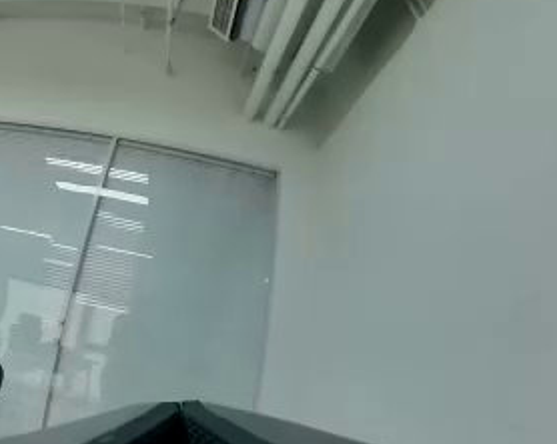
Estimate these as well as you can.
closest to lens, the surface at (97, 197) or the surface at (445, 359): The surface at (445, 359)
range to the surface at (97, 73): 1.81 m
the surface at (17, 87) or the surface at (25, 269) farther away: The surface at (17, 87)
